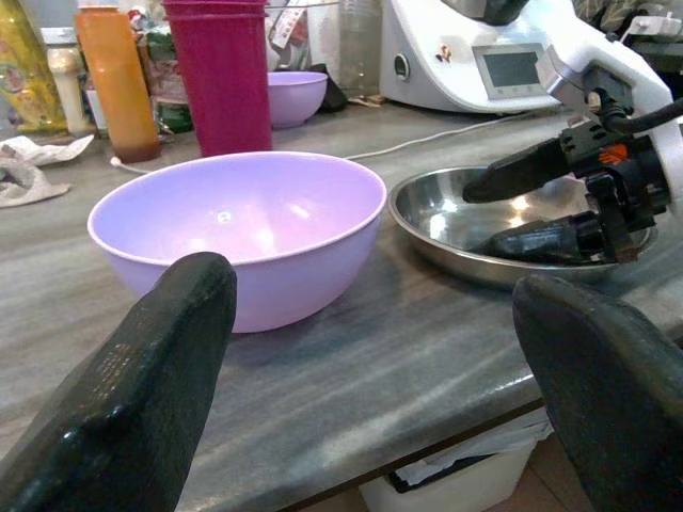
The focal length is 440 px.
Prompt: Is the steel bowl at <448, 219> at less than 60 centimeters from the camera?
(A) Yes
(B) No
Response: A

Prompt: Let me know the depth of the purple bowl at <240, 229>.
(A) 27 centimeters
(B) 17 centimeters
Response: A

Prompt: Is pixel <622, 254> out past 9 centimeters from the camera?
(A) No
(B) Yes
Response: B

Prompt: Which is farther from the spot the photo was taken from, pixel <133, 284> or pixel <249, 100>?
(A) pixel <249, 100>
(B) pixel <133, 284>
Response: A

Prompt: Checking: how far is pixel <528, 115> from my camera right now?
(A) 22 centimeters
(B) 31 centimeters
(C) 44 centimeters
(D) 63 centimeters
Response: D

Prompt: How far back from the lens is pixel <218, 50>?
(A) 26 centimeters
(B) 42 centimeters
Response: B

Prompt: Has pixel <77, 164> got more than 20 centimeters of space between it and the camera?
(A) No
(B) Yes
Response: B

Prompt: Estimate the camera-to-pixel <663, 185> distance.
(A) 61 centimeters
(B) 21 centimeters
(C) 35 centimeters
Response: B

